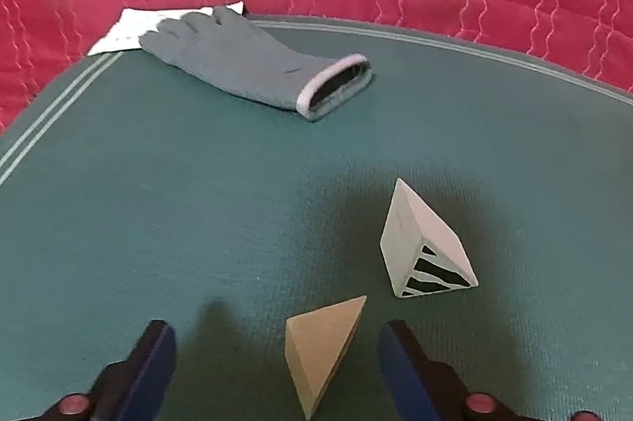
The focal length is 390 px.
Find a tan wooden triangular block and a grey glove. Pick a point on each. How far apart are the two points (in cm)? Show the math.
Tan wooden triangular block: at (318, 337), depth: about 11.3 cm
Grey glove: at (219, 48), depth: about 27.7 cm
Difference in the image plane: about 17.8 cm
Depth difference = 27.7 - 11.3 = 16.4 cm
Distance = sqrt(difference in the image plane^2 + depth difference^2) = sqrt(17.8^2 + 16.4^2) = 24.2 cm
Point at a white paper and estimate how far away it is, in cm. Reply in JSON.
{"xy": [131, 23], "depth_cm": 36.9}
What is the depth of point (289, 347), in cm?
12.1
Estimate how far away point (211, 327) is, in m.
0.147
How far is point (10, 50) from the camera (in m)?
0.435
